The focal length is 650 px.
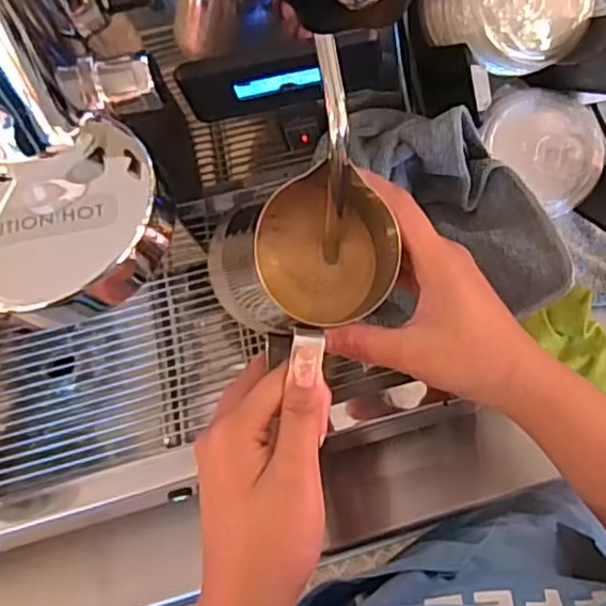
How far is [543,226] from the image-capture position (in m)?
0.38

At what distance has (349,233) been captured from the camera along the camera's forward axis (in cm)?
38.8

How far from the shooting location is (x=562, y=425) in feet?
1.03

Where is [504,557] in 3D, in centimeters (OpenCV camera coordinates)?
(14.1, 17.3, 44.2)

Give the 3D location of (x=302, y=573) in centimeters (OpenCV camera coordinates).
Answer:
(0.4, 11.9, 30.9)

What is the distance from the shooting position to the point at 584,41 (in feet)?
1.27

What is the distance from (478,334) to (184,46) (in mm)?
301

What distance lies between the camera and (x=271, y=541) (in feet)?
1.00

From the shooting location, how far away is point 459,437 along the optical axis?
24.53 inches

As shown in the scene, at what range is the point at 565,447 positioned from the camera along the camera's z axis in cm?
31.6

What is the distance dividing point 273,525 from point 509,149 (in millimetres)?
325

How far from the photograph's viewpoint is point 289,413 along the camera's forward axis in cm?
32.2

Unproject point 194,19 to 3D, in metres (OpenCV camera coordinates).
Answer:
(-0.071, -0.198, 0.461)

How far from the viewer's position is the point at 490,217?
1.329 ft
